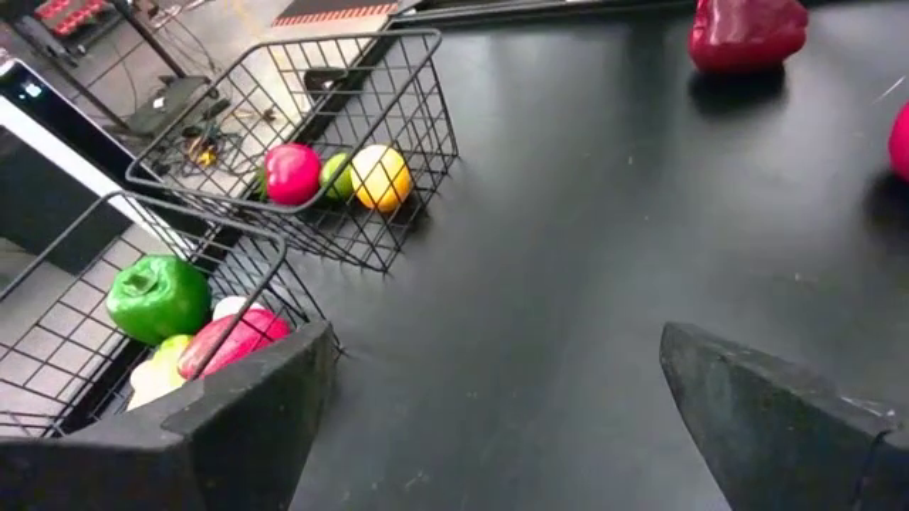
> Test item: indicate whether the dark red pepper seen at <747, 33> is located left or right of the gripper.
Going by the photo, right.
> by how far is the dark red pepper seen at <747, 33> above or below the gripper axis in the wrist cam image
I need it in cm.
Should be 10.3 centimeters up.
> How far in front of the tool tip does the dark red pepper seen at <747, 33> sit along the gripper's axis, ignoring sideways offset in cm?
That'd be 32.0 centimeters.
